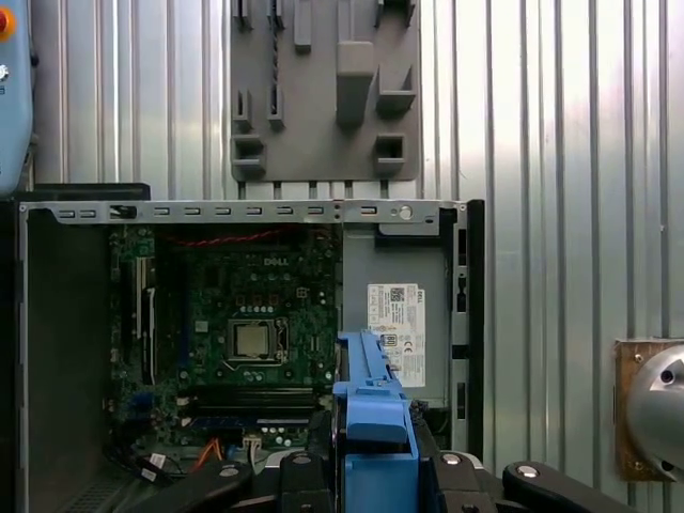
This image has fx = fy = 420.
> How much distance separates the camera from the surface at (559, 358)? Roughly is fine. Say it as you would aloud.
Forty-seven centimetres.
> How much distance separates the camera from the surface at (418, 175)? Roughly is fine. Say it as you would aloud.
Forty-seven centimetres.
> How much distance separates the camera from the surface at (182, 402)? Roughly is fine. Say it as you would aloud.
Forty-four centimetres.
> How much distance separates the camera from the surface at (355, 459)? Roughly is fine. Say it as you would aloud.
Twelve centimetres.
> How much distance separates the camera from the surface at (409, 114)? Roughly is fine. Say it as you would aloud.
Forty-seven centimetres.
> How much distance separates the camera from the surface at (207, 446)? Roughly is fine. Say it as you would aloud.
Forty-two centimetres.
> Does the surface at (275, 210) lie beyond 63 centimetres of the camera? Yes or no?
No.
> Any idea how far the surface at (207, 446) is from the surface at (409, 114)? Roughly is fine. Say it as you would aloud.
Forty-one centimetres.
